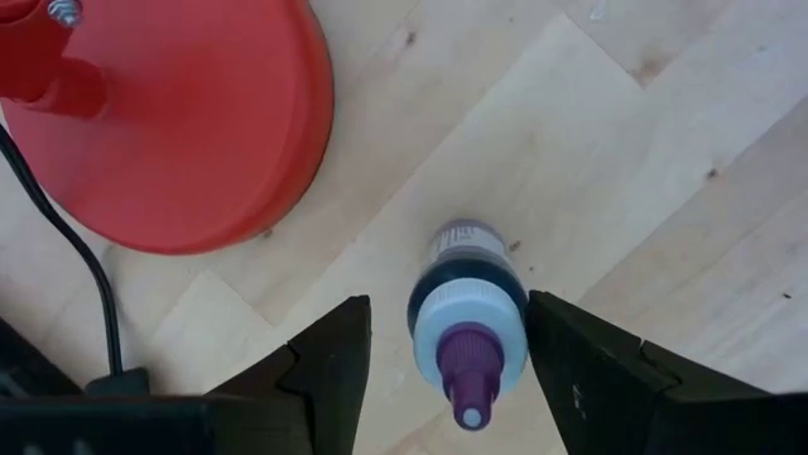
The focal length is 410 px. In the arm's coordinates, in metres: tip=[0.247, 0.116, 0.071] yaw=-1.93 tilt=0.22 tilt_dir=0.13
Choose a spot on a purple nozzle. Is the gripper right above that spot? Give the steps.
Purple nozzle: at (470, 349)
Spot straight below the gripper: (445, 302)
Error right in the picture ≈ 0.006 m
Error up in the picture ≈ -0.005 m
Picture right, in the arm's axes = (cos(yaw), sin(yaw)) = (cos(-1.93), sin(-1.93)) = (-0.352, -0.936)
Picture up, in the arm's axes = (-sin(yaw), cos(yaw)) = (0.936, -0.352)
Move = error right × picture right + error up × picture up = 0.006 × (-0.352, -0.936) + (-0.005) × (0.936, -0.352) = (-0.007, -0.004) m
Target = tip + move = (0.247, 0.116) + (-0.007, -0.004) = (0.240, 0.112) m
Distance to move = √((-0.007)² + (-0.004)²) = 0.008 m
Lined up (within 0.02 m)? 0.008 < 0.02, so yes
